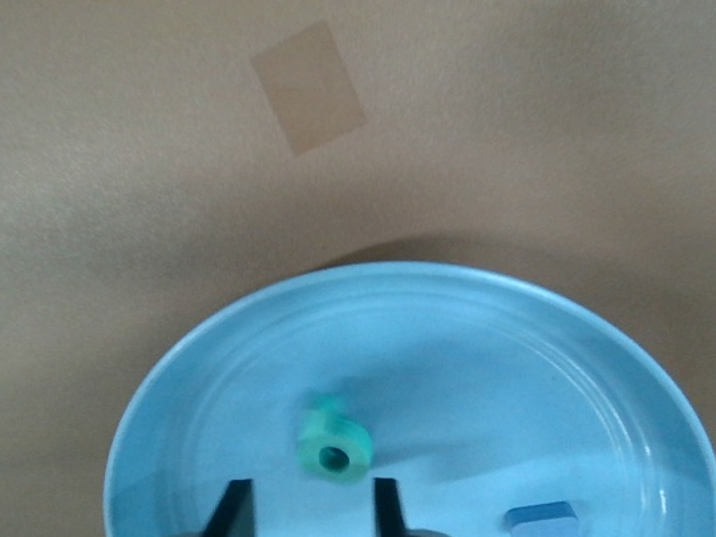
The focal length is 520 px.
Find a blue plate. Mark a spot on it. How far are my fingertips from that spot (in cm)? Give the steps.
Where the fingertips would meet: pixel (313, 507), depth ≈ 16.4 cm
Blue plate: pixel (498, 399), depth ≈ 16.8 cm
Ahead = object depth − fingertip depth = 16.8 − 16.4 = 0.4 cm
Right of the fingertips ≈ 6.0 cm
Down from the fingertips ≈ -3.4 cm
Total distance = √(ahead² + right² + down²) = √(0.4² + 6.0² + (-3.4)²) = 6.9 cm
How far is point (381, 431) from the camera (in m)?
0.17
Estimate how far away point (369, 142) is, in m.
0.15
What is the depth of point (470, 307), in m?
0.15
